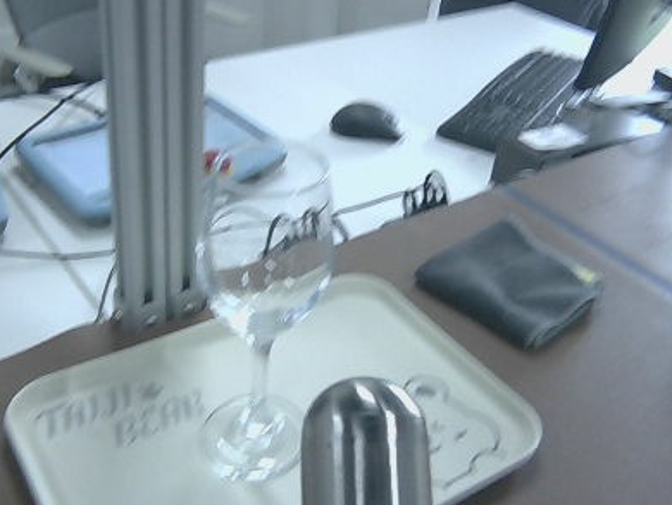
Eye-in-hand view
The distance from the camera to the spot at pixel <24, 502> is 19 inches.
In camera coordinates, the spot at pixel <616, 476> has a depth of 21 inches.
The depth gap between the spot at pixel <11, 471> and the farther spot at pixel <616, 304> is 8 inches.
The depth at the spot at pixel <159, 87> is 21 inches.
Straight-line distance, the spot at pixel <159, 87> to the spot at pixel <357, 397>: 17 inches.
